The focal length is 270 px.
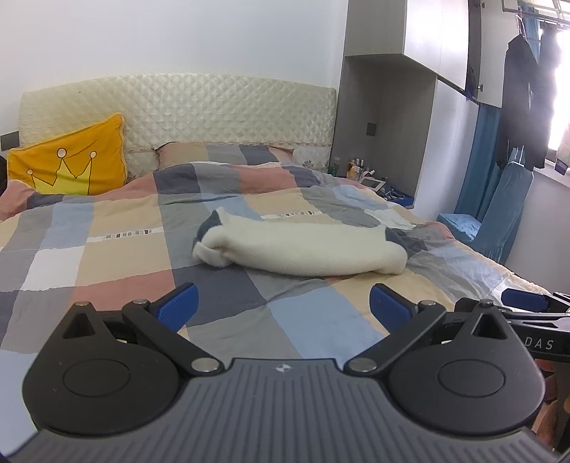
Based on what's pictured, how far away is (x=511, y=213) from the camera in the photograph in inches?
45.51

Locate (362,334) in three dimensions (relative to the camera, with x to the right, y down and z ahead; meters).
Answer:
(0.140, 0.205, 0.450)

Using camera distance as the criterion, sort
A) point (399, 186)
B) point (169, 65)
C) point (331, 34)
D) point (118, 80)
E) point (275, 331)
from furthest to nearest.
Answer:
point (399, 186) > point (331, 34) > point (169, 65) > point (118, 80) > point (275, 331)

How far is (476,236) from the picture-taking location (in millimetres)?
1266

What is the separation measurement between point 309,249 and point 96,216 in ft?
2.30

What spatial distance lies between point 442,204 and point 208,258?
1823mm

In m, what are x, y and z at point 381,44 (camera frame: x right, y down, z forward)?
(0.508, -0.956, 1.137)

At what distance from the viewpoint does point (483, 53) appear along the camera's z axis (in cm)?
133.7

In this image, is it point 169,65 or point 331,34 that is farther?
point 331,34

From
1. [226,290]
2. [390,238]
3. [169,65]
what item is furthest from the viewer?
[169,65]

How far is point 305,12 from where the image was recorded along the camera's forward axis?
4.057ft

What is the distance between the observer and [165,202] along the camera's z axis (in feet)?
2.85

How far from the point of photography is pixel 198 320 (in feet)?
1.43

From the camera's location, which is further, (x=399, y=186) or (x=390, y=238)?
(x=399, y=186)

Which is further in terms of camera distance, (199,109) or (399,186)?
(399,186)

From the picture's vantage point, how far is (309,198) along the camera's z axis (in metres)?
1.08

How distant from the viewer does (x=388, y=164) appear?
172.8cm

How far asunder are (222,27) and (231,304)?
1.36m

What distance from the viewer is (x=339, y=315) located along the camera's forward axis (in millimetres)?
498

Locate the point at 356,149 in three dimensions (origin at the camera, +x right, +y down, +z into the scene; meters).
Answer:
(0.478, -0.506, 1.743)

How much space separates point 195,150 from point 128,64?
60.5 centimetres

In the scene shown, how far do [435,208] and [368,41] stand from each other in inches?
49.03

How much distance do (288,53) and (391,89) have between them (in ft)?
2.41
